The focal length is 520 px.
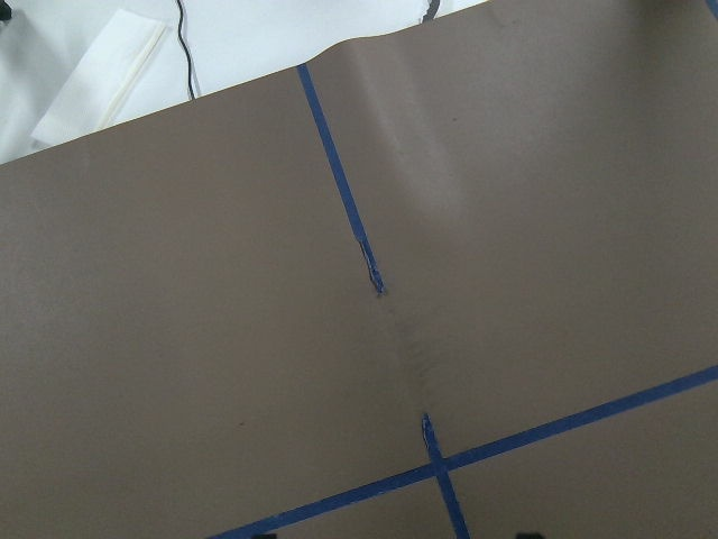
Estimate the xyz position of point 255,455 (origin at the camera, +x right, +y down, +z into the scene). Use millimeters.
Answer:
(-85, 150, 428)

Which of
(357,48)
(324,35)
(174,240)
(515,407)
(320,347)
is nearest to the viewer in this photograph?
(515,407)

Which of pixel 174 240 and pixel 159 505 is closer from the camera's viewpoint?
pixel 159 505

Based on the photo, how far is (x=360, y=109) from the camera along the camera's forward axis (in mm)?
511

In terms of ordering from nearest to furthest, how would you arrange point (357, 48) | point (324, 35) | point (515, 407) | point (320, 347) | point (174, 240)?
1. point (515, 407)
2. point (320, 347)
3. point (174, 240)
4. point (357, 48)
5. point (324, 35)

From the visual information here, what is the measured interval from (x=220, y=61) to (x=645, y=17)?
1.573 ft

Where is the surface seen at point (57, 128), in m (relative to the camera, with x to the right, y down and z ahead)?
(-0.375, -0.179, 0.647)

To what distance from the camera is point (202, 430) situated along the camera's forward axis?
43.8 centimetres

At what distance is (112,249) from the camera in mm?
495

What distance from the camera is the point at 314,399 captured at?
43.6cm

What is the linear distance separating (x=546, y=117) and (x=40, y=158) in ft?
1.653

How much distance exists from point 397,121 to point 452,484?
12.87 inches

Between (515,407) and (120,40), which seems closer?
(515,407)

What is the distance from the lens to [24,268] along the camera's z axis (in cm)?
49.8

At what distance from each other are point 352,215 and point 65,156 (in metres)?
0.304

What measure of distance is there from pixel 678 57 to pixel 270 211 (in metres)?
0.412

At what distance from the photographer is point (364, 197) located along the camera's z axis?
0.484 m

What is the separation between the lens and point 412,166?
48.8 centimetres

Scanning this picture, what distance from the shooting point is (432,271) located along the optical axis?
457 mm

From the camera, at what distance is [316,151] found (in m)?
0.503

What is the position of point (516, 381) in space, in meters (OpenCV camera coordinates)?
(0.127, 0.088, 0.423)

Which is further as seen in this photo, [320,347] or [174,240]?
[174,240]

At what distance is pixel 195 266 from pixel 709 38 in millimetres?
531
